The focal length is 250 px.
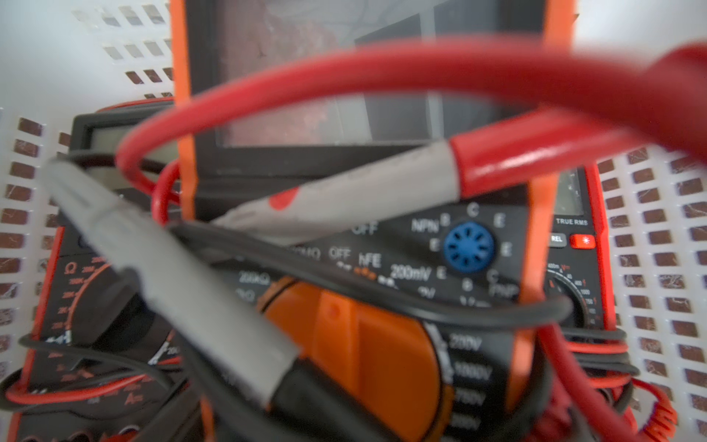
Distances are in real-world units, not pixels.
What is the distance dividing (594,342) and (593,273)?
35 millimetres

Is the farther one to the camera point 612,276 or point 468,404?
point 612,276

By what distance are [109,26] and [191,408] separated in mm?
160

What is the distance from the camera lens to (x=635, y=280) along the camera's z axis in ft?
0.449

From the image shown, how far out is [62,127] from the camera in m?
0.130

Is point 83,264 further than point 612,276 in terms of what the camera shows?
No

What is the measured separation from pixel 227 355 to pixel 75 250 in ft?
0.415

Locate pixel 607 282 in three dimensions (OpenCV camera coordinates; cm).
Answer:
(13.0, 3.0, 12.6)

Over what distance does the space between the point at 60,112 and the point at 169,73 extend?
0.183 feet

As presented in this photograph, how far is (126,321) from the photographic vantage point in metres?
0.100

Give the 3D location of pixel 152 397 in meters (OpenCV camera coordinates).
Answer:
(-0.073, 0.062, 0.091)

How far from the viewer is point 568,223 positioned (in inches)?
5.20

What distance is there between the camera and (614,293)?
145 millimetres

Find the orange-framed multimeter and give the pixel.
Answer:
(352,352)

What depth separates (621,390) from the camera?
0.363 feet

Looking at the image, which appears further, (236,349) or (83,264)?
(83,264)

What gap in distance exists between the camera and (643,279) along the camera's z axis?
0.134 metres

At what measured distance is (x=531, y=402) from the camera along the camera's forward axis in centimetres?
4.6
